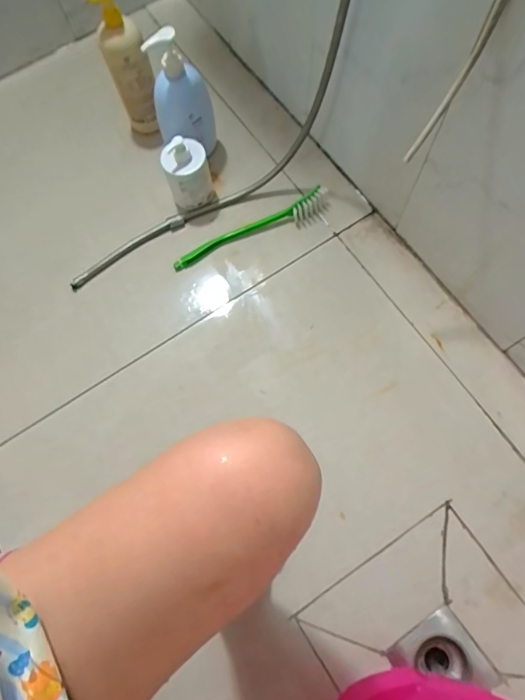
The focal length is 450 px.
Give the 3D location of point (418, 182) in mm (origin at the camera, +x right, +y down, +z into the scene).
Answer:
(261, -281, 755)

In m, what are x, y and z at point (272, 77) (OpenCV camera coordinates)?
(0.021, -0.593, 0.982)

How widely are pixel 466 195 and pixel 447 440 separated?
0.398 metres

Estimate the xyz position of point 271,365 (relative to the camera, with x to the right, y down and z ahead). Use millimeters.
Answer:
(16, 28, 821)

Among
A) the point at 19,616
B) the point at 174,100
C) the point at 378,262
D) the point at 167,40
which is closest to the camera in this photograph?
the point at 19,616

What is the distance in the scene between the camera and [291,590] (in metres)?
0.713

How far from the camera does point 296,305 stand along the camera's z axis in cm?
86.5

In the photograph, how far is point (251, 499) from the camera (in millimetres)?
290

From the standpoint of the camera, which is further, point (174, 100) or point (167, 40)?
point (174, 100)

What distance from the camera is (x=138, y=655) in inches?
11.91

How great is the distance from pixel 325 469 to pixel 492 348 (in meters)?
0.371

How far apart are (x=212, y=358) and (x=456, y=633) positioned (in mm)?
591

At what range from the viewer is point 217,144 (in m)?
0.945

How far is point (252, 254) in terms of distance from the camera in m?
0.895

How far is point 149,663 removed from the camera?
0.320 meters

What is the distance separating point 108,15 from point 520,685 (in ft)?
3.997

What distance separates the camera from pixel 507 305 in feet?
2.419

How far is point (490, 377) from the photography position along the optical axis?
0.790 m

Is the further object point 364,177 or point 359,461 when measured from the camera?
point 364,177

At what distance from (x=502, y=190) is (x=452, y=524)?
516 millimetres

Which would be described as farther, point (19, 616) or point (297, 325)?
point (297, 325)

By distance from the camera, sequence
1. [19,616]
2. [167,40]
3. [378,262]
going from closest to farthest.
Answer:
[19,616]
[167,40]
[378,262]

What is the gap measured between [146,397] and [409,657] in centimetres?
59.2
